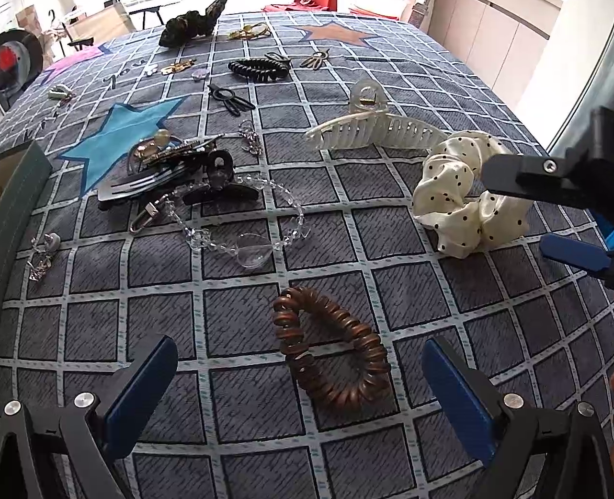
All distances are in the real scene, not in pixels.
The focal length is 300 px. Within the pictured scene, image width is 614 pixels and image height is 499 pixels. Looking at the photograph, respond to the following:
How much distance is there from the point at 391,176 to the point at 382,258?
6.5 cm

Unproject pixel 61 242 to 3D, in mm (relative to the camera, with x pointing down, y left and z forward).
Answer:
(-5, 160, 144)

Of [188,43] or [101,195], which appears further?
[188,43]

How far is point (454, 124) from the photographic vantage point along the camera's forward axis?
0.785ft

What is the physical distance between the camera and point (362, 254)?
156 millimetres

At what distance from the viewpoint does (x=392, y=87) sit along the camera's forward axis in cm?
26.5

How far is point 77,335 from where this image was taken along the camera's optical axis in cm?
11.7

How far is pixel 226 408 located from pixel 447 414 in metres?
0.088

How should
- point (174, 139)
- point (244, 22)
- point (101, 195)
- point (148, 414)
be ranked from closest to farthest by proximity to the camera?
point (148, 414) < point (101, 195) < point (174, 139) < point (244, 22)

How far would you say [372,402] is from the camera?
11.6cm

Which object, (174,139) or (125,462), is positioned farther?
(174,139)

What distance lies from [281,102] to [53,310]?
229 millimetres

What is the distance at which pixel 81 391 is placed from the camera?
102 millimetres

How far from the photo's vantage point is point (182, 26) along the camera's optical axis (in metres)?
0.288

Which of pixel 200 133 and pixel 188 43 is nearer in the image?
pixel 200 133

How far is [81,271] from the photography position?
136 millimetres

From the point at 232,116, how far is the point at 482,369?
24.2 centimetres

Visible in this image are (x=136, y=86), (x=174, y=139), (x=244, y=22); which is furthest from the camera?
(x=244, y=22)

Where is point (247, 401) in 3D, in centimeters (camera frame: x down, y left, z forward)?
(6.5, 2.5, 11.3)

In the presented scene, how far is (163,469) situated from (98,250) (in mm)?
125

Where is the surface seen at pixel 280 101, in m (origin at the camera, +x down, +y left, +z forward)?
(-0.126, 0.022, 0.230)

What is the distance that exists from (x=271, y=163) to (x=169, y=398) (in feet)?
0.490

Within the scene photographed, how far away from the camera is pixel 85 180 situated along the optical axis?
173 millimetres
